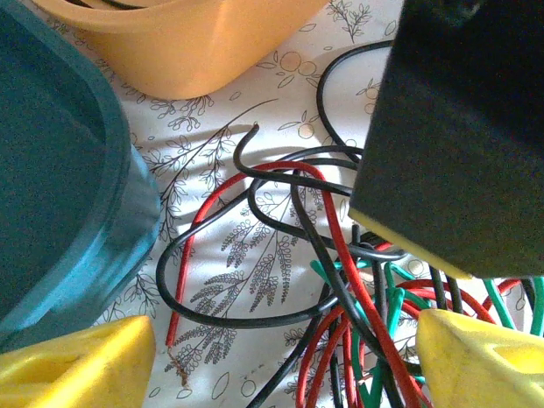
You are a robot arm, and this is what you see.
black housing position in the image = (468, 126)
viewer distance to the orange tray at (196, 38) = 131 millimeters.
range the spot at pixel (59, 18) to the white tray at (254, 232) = No white tray visible.
